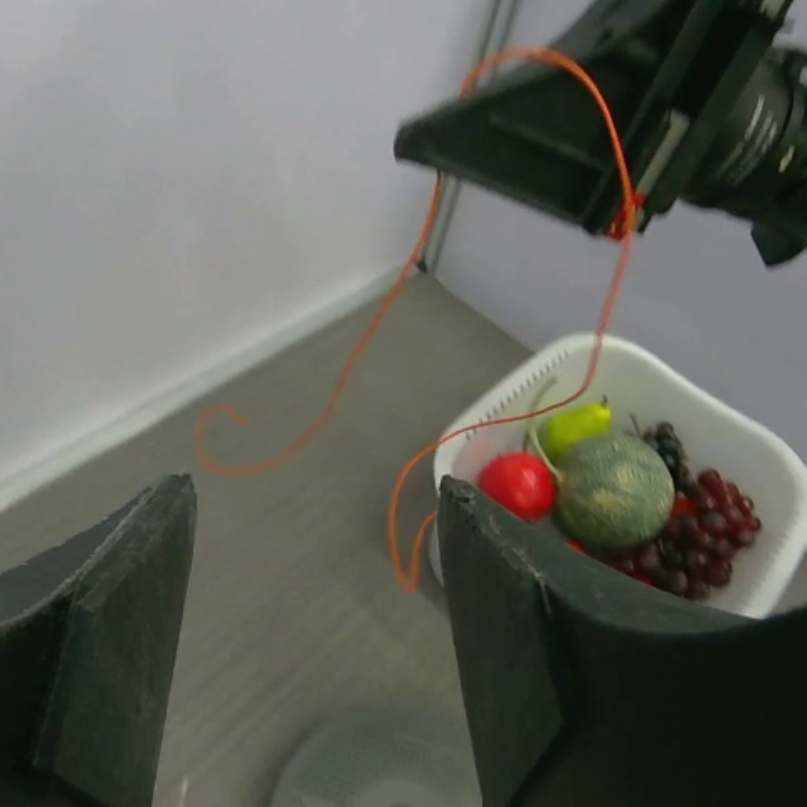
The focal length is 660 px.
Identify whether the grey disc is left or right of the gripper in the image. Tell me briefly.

Easy: right.

